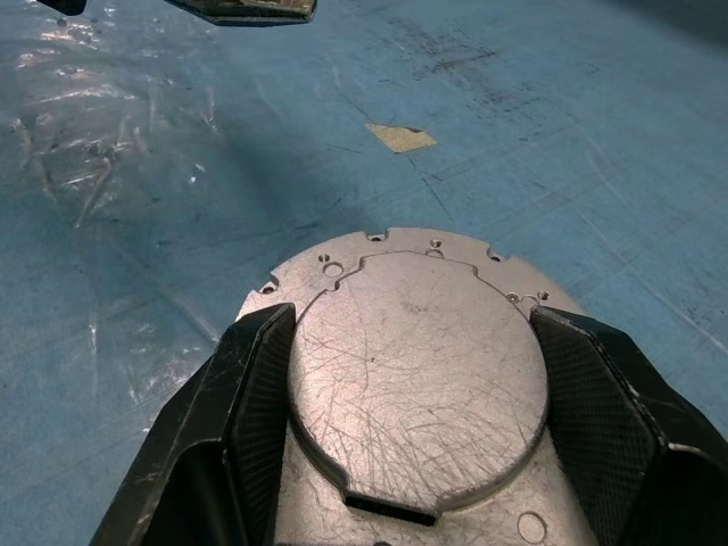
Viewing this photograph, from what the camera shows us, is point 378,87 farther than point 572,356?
Yes

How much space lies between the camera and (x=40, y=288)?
0.150 m

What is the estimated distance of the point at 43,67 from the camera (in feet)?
0.755

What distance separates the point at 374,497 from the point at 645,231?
0.591ft

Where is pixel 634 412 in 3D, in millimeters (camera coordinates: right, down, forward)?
(40, 19, 65)

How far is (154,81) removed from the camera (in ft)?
0.763

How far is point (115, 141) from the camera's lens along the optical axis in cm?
20.0

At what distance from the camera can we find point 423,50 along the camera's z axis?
0.925 ft

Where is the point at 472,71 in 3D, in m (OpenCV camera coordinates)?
(0.068, -0.126, 0.272)

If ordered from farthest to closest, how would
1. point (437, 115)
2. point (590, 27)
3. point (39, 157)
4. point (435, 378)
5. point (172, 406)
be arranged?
1. point (590, 27)
2. point (437, 115)
3. point (39, 157)
4. point (435, 378)
5. point (172, 406)

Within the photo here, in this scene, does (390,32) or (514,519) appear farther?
(390,32)

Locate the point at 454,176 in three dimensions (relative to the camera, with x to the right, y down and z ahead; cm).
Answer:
(4.3, -4.6, 20.5)

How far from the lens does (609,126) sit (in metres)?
0.245

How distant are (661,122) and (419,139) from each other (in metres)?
0.148

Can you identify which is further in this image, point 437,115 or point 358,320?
point 437,115

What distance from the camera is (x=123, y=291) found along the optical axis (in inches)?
5.97

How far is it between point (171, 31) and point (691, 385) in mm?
314

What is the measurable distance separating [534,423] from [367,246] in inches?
2.40

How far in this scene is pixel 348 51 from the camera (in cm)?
27.2

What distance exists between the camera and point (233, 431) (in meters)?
0.064

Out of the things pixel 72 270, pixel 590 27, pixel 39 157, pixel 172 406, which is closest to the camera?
pixel 172 406

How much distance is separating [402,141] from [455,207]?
49 mm
